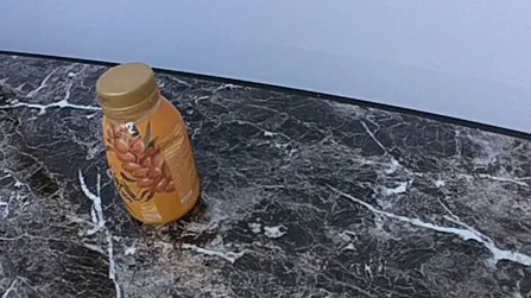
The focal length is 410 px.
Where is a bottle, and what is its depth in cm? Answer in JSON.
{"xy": [149, 154], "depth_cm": 26.0}
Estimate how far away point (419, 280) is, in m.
0.253
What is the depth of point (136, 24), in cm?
49.0
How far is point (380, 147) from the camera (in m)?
0.354
